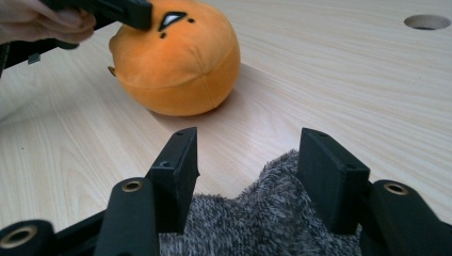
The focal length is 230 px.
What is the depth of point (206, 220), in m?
0.133
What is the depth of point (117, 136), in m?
0.257
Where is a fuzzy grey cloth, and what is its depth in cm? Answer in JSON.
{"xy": [262, 223], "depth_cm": 12.6}
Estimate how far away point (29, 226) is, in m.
0.054
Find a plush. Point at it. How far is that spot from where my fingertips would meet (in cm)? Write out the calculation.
Where the fingertips would meet: pixel (244, 141), depth ≈ 11.2 cm
Plush: pixel (176, 61), depth ≈ 18.9 cm
Ahead = object depth − fingertip depth = 18.9 − 11.2 = 7.7 cm
Right of the fingertips ≈ -4.9 cm
Down from the fingertips ≈ -6.1 cm
Straight-line distance = √(ahead² + right² + down²) = √(7.7² + (-4.9)² + (-6.1)²) = 11.0 cm
